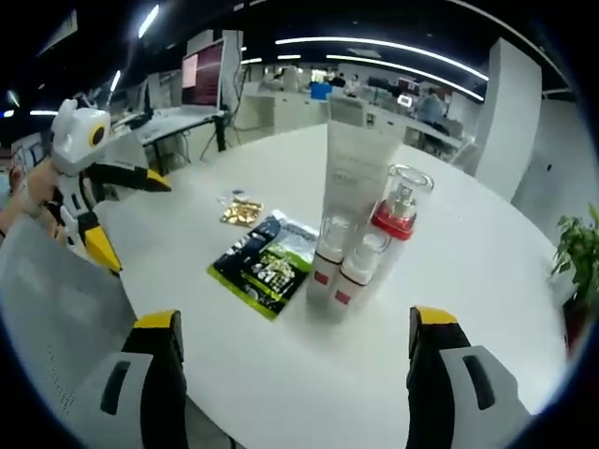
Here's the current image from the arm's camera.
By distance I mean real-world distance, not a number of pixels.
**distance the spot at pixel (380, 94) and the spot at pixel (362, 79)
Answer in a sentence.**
In the real scene, the spot at pixel (380, 94) and the spot at pixel (362, 79) are separated by 58.8 centimetres, point to point.

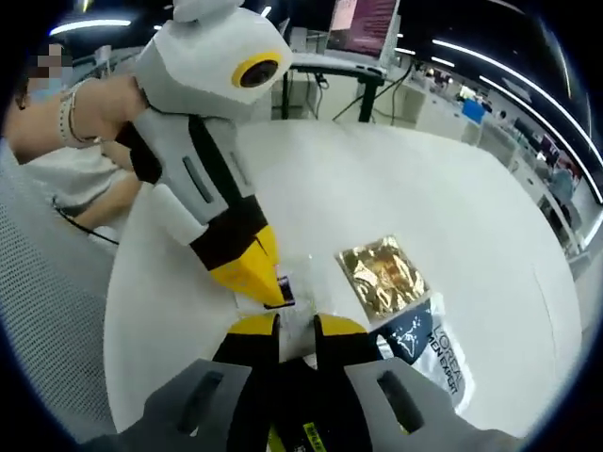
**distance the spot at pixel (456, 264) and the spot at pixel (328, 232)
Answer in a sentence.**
In the real scene, the spot at pixel (456, 264) and the spot at pixel (328, 232) are separated by 14.4 centimetres, point to point.

